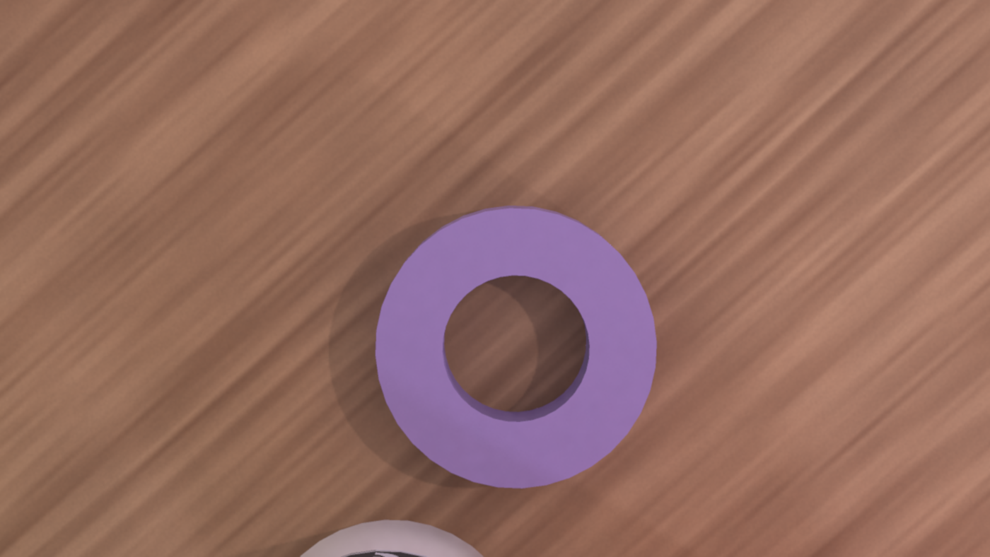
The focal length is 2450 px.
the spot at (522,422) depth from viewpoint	53 cm
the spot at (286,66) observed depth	55 cm
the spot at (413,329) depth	53 cm
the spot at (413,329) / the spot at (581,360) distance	4 cm
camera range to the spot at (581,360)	55 cm
